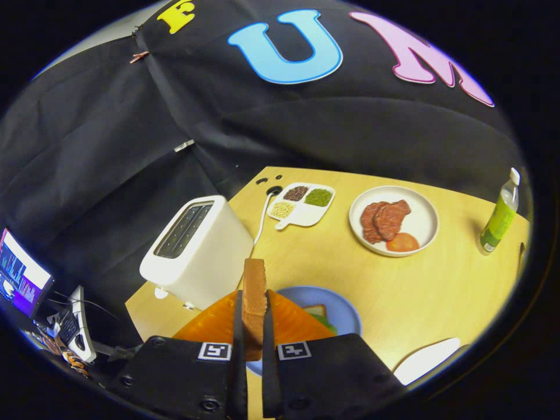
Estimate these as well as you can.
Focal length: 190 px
How far away from the viewer does the blue plate sit? In millimetres, please. Just the number. Answer not visible if you can't see it.
Answer: 253
Check whether the camera can see a white toaster. (Y/N)
Answer: Y
Locate a white divided dish with one point. Answer not visible if you can't see it.
Answer: (302, 204)
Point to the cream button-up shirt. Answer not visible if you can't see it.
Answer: not visible
